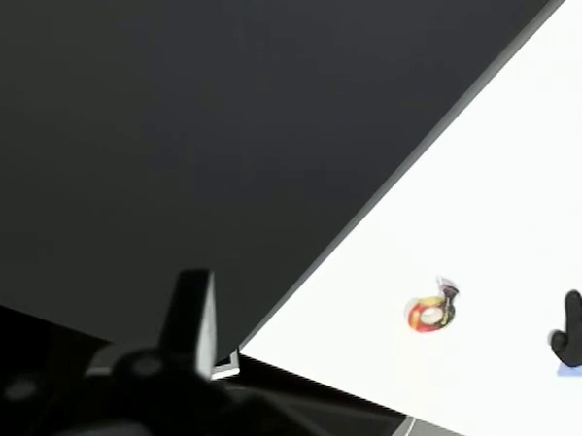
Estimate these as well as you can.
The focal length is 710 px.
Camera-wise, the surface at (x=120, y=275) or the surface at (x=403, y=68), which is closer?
the surface at (x=403, y=68)
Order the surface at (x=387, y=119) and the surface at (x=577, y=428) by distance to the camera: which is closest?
the surface at (x=387, y=119)
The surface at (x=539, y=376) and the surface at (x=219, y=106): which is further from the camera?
the surface at (x=539, y=376)
